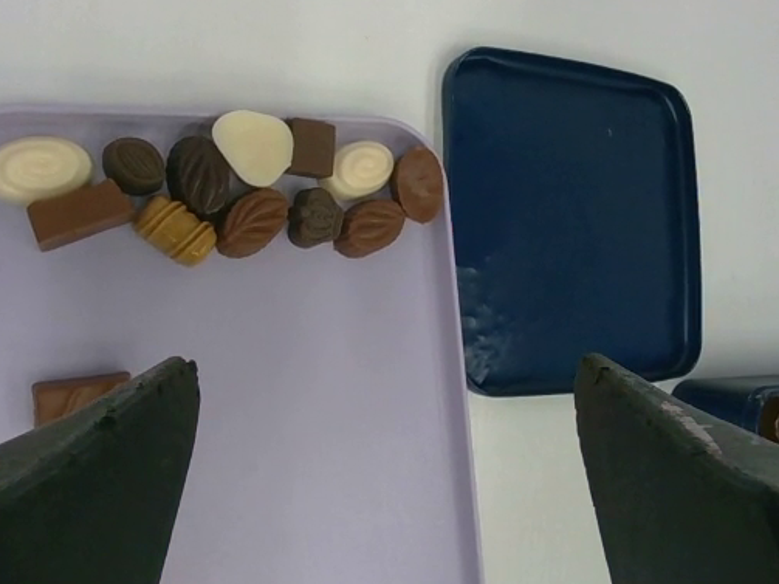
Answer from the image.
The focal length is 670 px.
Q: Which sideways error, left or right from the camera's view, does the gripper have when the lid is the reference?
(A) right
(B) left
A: B
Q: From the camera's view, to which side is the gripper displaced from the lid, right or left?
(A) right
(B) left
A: B
